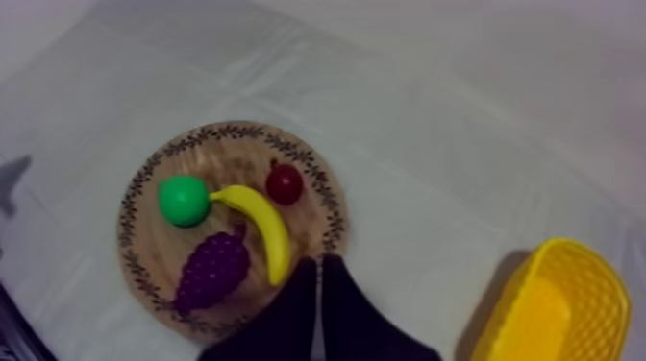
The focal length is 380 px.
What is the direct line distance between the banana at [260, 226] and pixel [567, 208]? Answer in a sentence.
distance from the banana at [260, 226] to pixel [567, 208] is roughly 466 millimetres
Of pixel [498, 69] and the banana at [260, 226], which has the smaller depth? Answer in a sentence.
The nearer to the camera, of pixel [498, 69] and the banana at [260, 226], is the banana at [260, 226].
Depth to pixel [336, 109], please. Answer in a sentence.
Pixel [336, 109] sits 560 millimetres from the camera.
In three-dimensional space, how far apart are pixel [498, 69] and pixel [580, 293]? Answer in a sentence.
Pixel [498, 69] and pixel [580, 293] sit about 362 millimetres from each other.
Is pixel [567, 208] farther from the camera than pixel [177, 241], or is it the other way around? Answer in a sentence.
As for pixel [567, 208] and pixel [177, 241], the farther away is pixel [567, 208].
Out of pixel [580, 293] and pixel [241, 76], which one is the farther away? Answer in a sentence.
From the camera's viewpoint, the farther of pixel [580, 293] and pixel [241, 76] is pixel [241, 76].
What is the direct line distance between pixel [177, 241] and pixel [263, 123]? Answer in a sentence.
Measured in 3D, the distance from pixel [177, 241] to pixel [263, 123] is 211 millimetres.
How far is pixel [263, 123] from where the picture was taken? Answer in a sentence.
The camera is separated from pixel [263, 123] by 538 millimetres.
